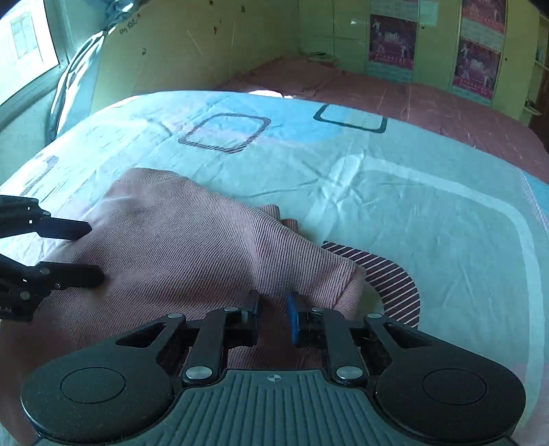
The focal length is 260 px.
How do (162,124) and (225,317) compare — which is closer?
(225,317)

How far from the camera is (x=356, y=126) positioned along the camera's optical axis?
31.8 centimetres

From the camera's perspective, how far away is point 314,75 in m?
1.317

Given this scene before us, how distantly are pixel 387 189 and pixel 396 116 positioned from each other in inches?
37.60

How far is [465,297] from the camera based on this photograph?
0.153 meters

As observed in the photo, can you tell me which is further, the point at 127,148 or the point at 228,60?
the point at 228,60

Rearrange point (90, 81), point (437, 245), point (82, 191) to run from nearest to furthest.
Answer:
point (437, 245) < point (82, 191) < point (90, 81)

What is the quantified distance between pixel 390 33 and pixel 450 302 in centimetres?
224.5

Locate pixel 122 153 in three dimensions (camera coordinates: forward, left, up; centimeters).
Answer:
(31.5, 22.4, 12.3)

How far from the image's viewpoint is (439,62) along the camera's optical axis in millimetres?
1366

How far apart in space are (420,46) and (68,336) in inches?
94.06

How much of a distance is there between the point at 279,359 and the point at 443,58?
2.342m

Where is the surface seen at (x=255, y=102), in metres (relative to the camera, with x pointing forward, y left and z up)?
(0.394, 0.032, 0.230)

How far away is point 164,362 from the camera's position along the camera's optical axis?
0.064m

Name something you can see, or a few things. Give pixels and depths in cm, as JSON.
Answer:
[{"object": "light blue sheet", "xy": [394, 191], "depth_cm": 23.0}, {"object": "headboard", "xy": [192, 47], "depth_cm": 87.8}]

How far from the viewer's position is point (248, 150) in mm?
290

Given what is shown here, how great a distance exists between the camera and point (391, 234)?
19.8 centimetres

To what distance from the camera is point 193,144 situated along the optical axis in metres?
0.308
